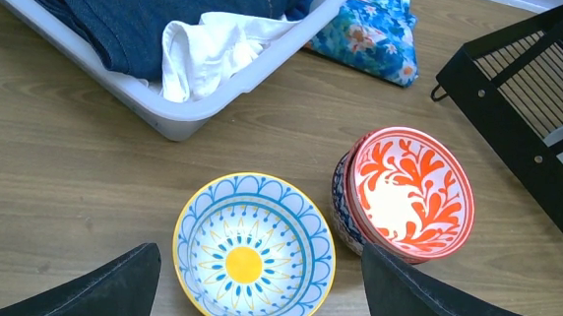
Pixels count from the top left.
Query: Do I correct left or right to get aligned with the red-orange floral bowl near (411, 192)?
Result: right
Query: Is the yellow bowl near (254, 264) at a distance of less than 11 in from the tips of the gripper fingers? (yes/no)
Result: yes
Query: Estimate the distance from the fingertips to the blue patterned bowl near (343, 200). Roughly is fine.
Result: 7 in
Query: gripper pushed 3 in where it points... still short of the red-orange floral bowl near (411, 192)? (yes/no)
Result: yes
